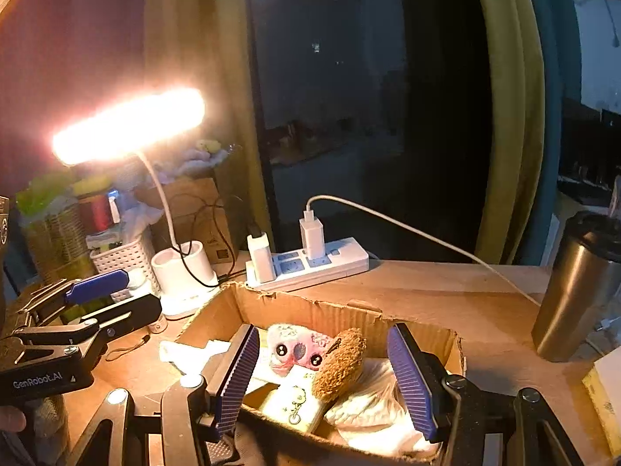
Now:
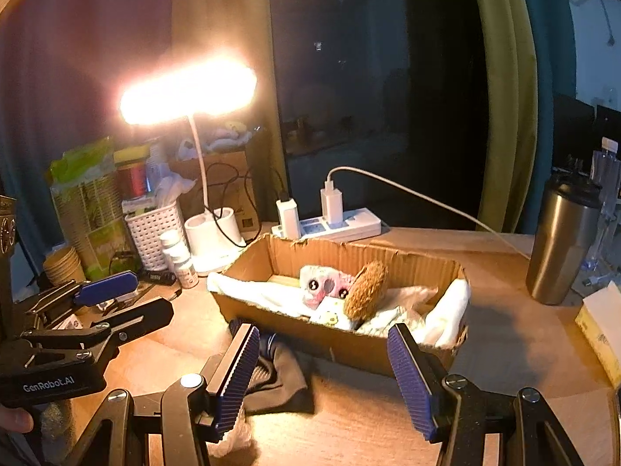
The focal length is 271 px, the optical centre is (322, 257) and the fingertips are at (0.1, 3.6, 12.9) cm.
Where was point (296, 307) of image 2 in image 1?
[262, 373]
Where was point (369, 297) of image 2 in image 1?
[340, 382]
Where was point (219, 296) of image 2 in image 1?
[175, 366]
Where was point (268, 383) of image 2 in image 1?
[230, 460]
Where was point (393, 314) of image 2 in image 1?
[369, 401]
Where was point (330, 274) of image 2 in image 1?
[301, 338]
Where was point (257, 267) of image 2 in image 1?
[223, 320]
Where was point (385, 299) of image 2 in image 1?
[362, 376]
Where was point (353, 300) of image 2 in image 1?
[322, 382]
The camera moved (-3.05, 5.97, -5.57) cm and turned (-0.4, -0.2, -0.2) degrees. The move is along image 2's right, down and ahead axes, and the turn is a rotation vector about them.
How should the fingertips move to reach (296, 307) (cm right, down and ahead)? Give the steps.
Same point in image 1: (262, 373)
Lens distortion: too large to triangulate
Depth by eye: about 31.1 cm
Right of the camera: about -3.1 cm
Down from the camera: about 5.9 cm
Offset = (right, down, depth) - fingertips = (-3.1, 5.9, 31.1) - (0.1, 3.6, 12.9) = (-3.2, 2.3, 18.2) cm
Between the fingers? no
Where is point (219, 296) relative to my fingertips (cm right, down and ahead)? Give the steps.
Same point in image 1: (175, 366)
Lens distortion: too large to triangulate
Depth by eye: about 27.2 cm
Right of the camera: about -11.0 cm
Down from the camera: about 4.2 cm
Offset = (right, down, depth) - fingertips = (-11.0, 4.2, 27.2) - (0.1, 3.6, 12.9) = (-11.1, 0.6, 14.3) cm
Between the fingers? no
